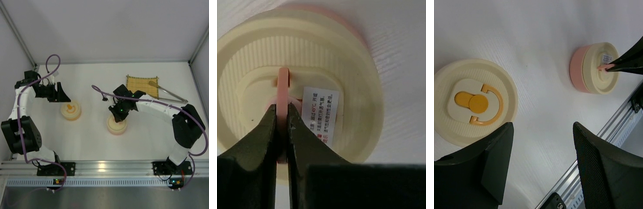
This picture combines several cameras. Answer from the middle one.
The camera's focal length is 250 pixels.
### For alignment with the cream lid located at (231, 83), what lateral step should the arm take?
left 3.1 centimetres

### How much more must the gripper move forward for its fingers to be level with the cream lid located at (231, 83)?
about 1.1 centimetres

